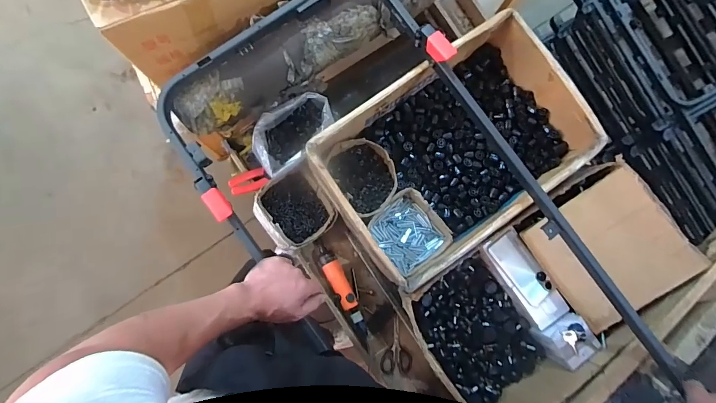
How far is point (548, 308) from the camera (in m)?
0.761
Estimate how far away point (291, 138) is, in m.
0.779
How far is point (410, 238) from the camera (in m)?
0.800
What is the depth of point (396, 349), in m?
0.888
